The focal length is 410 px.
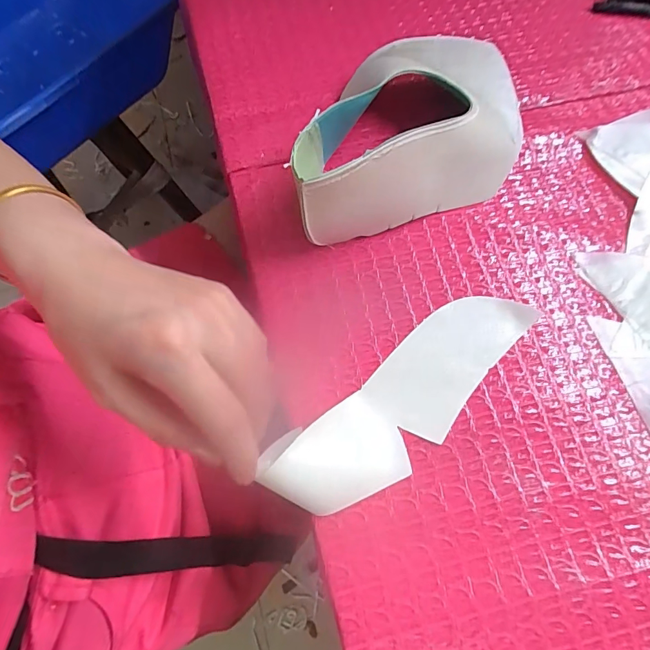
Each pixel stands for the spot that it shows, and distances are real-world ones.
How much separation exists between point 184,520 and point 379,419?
0.187m

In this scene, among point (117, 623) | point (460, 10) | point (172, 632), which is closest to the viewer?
point (117, 623)

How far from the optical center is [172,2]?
2.636 ft

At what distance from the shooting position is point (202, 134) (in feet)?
4.912

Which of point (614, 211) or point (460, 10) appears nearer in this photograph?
point (614, 211)

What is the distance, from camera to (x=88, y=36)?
0.914m

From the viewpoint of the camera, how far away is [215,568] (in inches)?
13.27

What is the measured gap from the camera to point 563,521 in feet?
0.826

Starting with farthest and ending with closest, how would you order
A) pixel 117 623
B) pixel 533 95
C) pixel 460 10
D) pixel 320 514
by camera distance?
pixel 460 10, pixel 533 95, pixel 117 623, pixel 320 514

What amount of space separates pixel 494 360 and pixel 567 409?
56mm

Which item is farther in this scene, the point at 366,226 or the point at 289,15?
the point at 289,15

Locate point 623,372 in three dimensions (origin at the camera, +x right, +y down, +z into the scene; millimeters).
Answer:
(210, 33, 286)

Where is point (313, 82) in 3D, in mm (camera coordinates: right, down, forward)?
(-12, -235, 392)

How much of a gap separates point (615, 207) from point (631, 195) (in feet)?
0.056

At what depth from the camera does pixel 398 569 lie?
0.242 metres

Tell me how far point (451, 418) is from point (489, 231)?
0.514ft

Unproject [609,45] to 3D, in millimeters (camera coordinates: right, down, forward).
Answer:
(279, -275, 399)

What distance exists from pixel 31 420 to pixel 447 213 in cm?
34.5

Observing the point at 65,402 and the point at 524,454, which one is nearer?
the point at 524,454

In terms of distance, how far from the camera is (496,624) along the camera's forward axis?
230mm

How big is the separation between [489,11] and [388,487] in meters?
0.480

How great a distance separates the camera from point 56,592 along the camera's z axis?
9.74 inches

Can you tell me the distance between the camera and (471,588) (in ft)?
0.779
